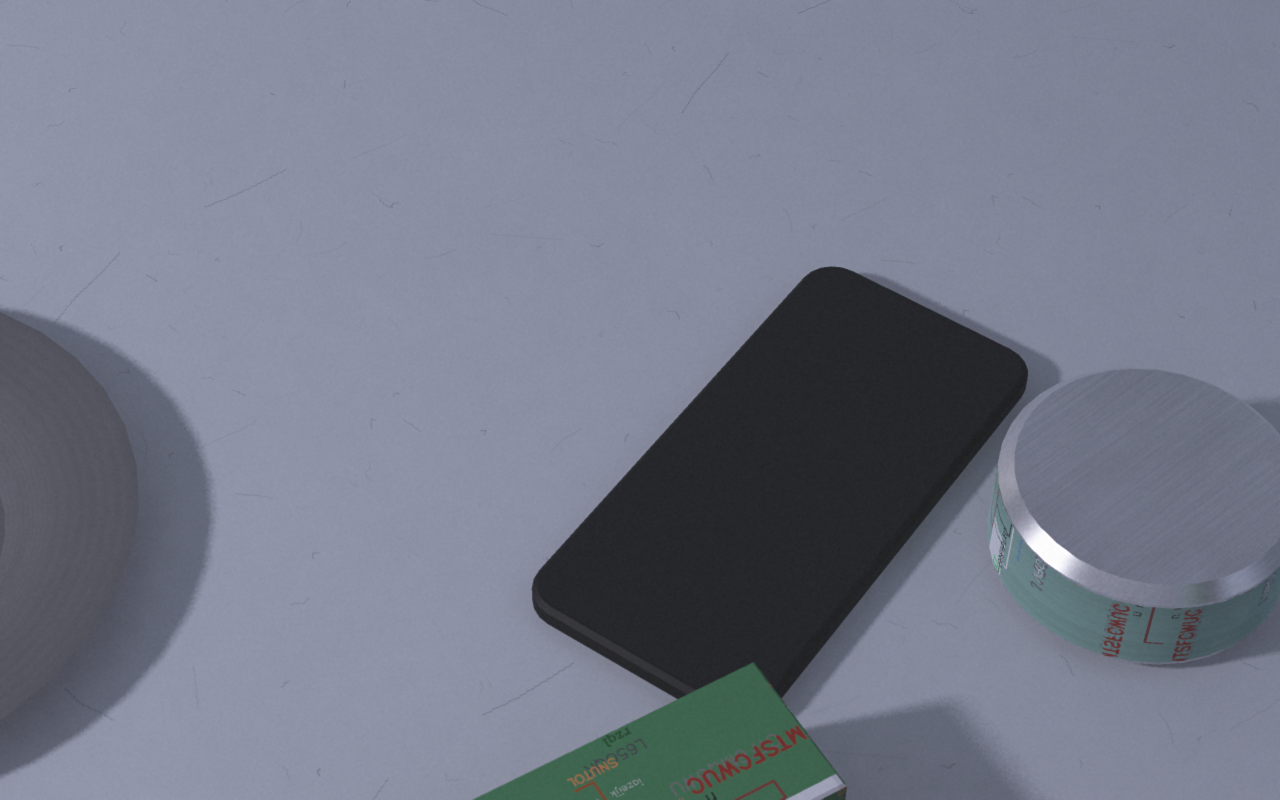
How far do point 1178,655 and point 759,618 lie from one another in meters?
0.12

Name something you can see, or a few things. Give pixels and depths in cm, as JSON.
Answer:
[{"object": "can", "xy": [1139, 515], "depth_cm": 72.6}]

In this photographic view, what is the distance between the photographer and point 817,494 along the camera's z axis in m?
0.76

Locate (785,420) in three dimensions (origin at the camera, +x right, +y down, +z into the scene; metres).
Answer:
(0.043, 0.006, 0.782)

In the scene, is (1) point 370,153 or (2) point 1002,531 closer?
(2) point 1002,531

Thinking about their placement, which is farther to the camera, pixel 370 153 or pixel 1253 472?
pixel 370 153

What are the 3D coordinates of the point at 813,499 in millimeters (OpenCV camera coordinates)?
(50, 28, 762)

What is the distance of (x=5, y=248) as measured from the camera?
2.739ft

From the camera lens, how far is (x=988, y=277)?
2.729 feet

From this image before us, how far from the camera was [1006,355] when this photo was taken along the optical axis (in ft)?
2.62

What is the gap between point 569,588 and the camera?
74.1 cm

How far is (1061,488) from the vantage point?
0.73 metres

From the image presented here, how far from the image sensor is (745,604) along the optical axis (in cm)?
73.8

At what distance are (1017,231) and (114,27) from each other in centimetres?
31.2

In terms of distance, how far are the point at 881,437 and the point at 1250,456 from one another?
0.348 feet

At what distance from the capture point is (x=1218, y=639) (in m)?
0.73

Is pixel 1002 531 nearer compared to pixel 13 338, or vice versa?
pixel 1002 531

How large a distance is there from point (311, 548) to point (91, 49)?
0.752ft
